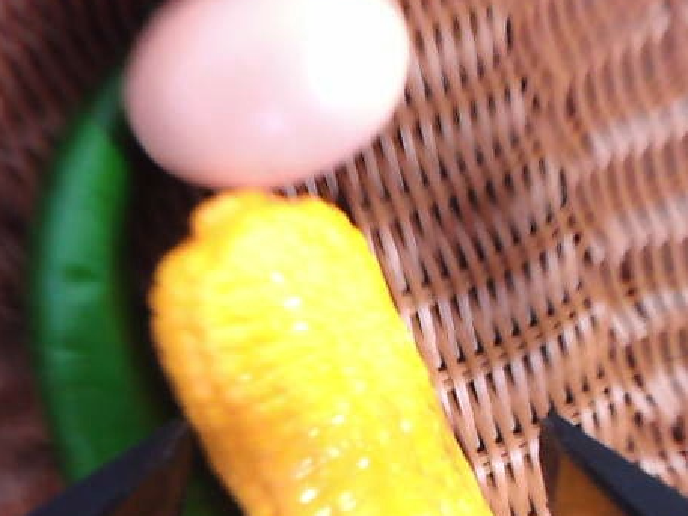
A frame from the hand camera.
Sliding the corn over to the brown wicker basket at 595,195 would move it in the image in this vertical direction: up.
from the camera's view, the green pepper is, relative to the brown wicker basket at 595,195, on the left.
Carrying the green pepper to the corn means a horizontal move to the right in the frame.
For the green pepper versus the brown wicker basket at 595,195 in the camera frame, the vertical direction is down.
